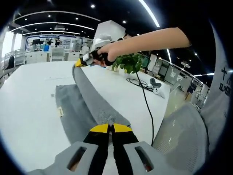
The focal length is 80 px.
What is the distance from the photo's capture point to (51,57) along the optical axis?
172.4 centimetres

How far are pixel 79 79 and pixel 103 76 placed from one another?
1.356 feet

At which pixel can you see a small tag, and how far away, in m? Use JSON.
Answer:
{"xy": [59, 111], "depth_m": 0.211}

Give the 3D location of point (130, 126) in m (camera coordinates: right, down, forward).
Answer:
(0.061, 0.137, 0.253)

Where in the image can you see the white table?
(29, 105)

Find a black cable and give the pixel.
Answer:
[145, 98]

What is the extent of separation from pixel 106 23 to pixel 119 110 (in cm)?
404.1

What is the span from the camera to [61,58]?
1.999m

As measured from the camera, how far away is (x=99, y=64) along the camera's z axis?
0.980 ft

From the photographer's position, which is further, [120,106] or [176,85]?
[176,85]

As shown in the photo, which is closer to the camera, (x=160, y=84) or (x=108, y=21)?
(x=160, y=84)

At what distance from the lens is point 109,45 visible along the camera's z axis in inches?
9.74

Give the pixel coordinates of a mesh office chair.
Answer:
(182, 135)

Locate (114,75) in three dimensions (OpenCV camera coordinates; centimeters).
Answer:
(0.4, -14.4, 81.4)

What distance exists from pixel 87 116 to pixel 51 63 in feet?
2.852

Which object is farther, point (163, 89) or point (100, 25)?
point (100, 25)

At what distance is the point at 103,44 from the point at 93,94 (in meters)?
0.197

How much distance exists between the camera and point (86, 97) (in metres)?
0.211

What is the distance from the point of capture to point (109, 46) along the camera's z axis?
24.5 cm

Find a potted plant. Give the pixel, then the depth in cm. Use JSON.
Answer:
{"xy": [130, 63], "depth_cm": 75.4}

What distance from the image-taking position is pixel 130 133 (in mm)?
78

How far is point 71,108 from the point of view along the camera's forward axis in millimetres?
246

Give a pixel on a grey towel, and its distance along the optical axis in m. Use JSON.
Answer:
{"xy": [78, 105], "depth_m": 0.271}
